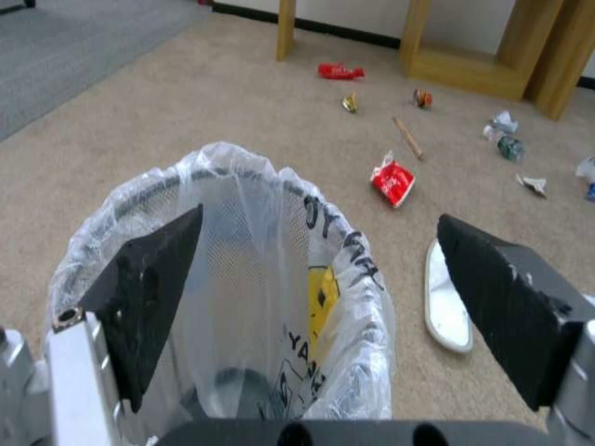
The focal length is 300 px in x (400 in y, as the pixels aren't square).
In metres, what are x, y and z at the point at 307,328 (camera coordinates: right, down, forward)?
(0.011, 0.085, 0.337)

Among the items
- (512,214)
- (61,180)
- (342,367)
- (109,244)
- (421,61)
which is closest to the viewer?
(342,367)

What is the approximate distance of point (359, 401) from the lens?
0.19 meters

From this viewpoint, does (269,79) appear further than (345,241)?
Yes

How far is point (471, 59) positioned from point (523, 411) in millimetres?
1552

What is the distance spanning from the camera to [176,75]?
3.938 feet

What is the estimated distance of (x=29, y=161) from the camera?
738mm

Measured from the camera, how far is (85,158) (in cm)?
77.3

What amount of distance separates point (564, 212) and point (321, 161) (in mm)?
724

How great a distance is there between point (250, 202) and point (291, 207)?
0.151 feet

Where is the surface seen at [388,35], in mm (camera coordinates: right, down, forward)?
(574, -902, 1903)

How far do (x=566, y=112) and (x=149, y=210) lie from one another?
1.96 m

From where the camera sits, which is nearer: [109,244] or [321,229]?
[109,244]

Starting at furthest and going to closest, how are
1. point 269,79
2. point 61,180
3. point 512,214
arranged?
1. point 269,79
2. point 512,214
3. point 61,180

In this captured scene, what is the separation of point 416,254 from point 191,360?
1.685 feet

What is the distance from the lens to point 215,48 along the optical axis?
1.47 meters

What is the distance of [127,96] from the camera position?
1027 mm

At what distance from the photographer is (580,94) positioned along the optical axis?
69.13 inches

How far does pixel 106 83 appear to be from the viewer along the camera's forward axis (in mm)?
1078

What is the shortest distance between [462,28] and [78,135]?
6.642 feet

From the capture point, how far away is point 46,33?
134.7cm

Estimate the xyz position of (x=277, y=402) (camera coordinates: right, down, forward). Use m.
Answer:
(-0.027, 0.182, 0.417)

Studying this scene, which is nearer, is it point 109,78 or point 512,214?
point 512,214
